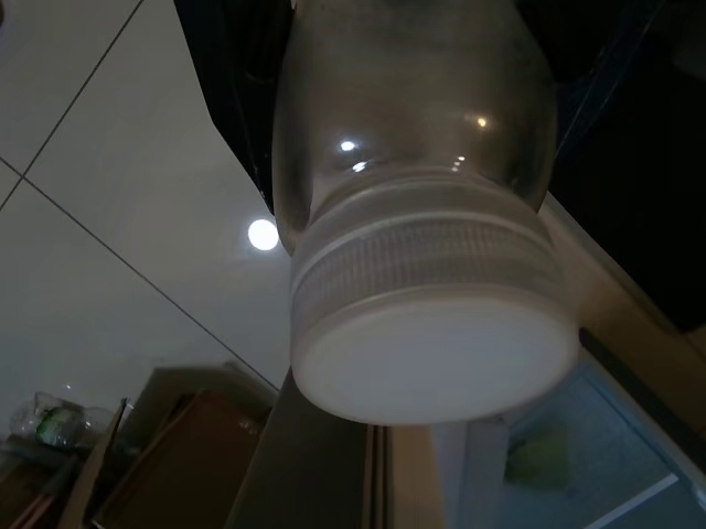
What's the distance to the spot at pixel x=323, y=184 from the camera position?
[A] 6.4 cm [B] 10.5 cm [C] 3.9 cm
A
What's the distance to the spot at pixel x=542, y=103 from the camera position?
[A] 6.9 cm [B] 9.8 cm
A
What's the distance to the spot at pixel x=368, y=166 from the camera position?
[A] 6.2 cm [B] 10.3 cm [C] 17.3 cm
A
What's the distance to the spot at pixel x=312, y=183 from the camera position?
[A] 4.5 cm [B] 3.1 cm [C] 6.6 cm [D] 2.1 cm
C
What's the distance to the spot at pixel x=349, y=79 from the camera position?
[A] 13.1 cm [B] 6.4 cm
B
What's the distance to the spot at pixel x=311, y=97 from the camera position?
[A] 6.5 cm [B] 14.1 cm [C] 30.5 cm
A
